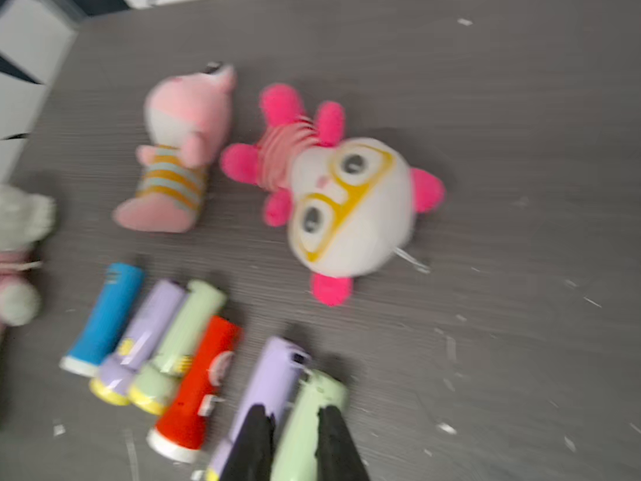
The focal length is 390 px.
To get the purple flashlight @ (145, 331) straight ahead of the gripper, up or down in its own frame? down
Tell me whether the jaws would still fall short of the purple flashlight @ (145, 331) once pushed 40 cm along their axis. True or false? false
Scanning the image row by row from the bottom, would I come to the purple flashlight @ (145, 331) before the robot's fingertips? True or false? false
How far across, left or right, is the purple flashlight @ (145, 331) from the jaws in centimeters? 15.9 cm left
